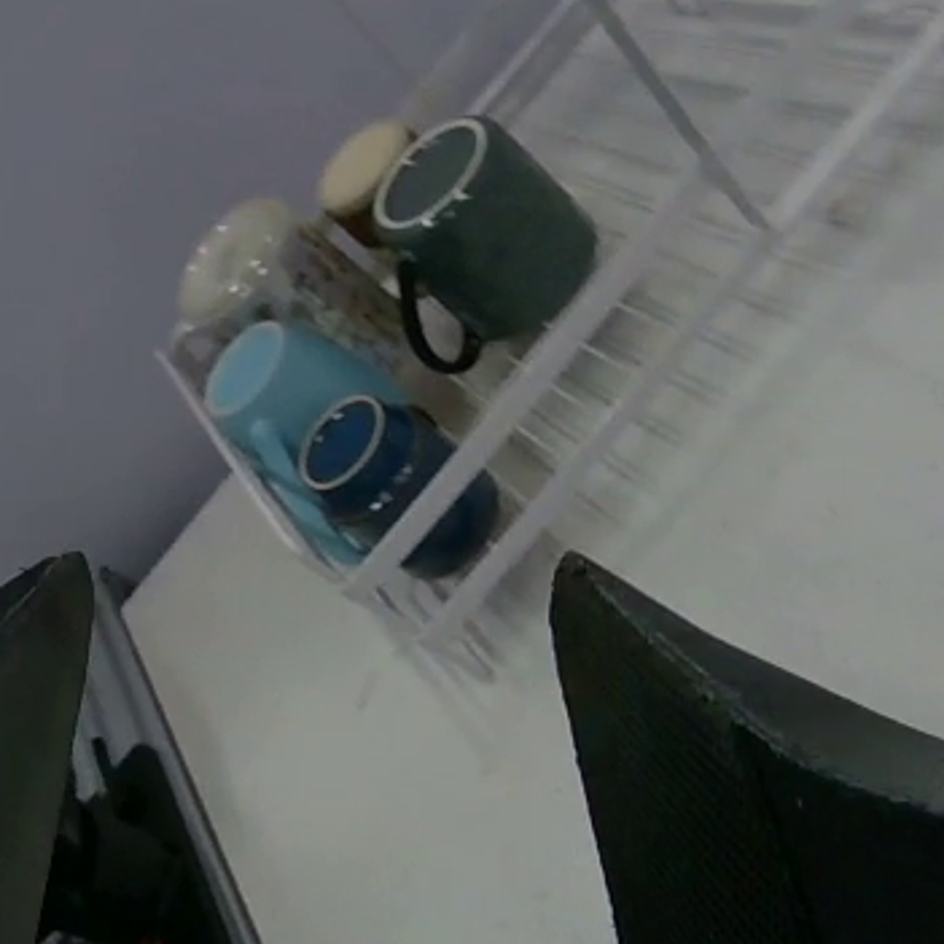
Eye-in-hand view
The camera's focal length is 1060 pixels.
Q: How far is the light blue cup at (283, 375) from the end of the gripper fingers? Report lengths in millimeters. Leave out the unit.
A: 367
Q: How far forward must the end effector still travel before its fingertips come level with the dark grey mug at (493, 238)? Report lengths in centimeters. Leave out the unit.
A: 32.4
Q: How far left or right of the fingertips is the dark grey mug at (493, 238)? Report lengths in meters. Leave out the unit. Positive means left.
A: -0.083
